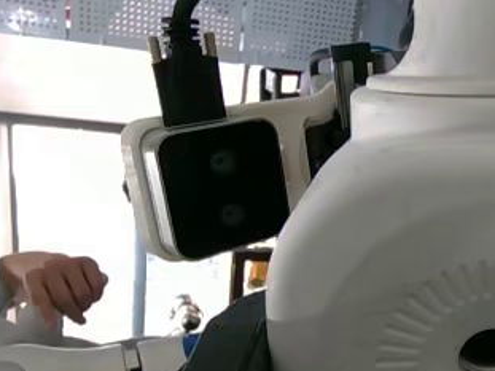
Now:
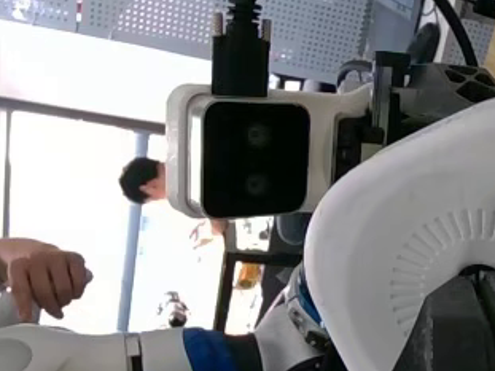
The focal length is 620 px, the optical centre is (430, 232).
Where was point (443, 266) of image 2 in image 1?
moved
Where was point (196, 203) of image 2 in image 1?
moved
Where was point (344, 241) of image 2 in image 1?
moved
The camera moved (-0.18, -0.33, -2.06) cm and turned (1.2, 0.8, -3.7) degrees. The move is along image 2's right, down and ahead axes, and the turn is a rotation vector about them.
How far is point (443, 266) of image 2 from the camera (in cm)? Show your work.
Same point in image 1: it moved, so can't triangulate
Estimated depth: about 10.7 cm
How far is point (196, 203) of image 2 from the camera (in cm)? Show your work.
Same point in image 1: it moved, so can't triangulate
Estimated depth: about 21.4 cm
